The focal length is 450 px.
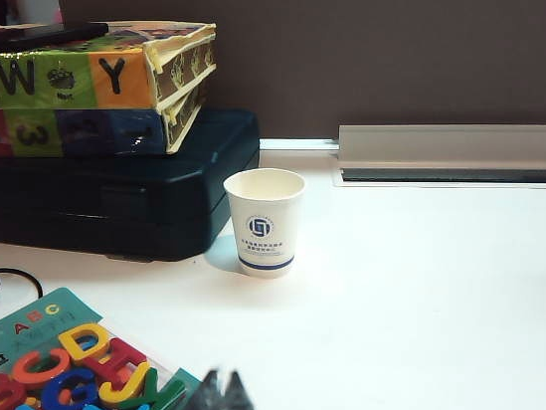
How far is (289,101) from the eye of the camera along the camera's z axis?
71.0cm

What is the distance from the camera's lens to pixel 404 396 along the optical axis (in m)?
0.298

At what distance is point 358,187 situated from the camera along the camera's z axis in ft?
2.003

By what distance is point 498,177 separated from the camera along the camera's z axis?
2.093ft

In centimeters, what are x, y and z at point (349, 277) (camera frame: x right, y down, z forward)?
(7.1, 6.7, 42.1)

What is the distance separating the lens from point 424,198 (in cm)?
57.8

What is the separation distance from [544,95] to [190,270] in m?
0.596

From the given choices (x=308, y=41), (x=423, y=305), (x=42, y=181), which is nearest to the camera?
(x=423, y=305)

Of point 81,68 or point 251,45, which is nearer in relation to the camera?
point 81,68

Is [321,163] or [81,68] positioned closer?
[81,68]

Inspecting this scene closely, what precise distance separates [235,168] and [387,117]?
311 mm

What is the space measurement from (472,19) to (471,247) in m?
0.360

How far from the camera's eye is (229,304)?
38.6cm

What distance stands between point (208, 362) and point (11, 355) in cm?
12.7

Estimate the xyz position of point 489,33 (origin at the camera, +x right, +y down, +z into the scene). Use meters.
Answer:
(0.308, -0.244, 0.652)

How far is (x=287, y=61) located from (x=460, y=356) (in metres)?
0.493

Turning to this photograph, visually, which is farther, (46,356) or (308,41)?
(308,41)

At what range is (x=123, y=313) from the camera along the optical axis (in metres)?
0.376

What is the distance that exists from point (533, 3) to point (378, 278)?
0.483 meters

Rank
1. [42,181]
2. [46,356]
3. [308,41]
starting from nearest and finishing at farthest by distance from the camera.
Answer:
[46,356] → [42,181] → [308,41]

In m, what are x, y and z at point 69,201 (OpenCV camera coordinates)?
(-0.199, -0.003, 0.439)

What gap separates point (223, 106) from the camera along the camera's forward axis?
28.27 inches

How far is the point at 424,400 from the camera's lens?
29.6cm
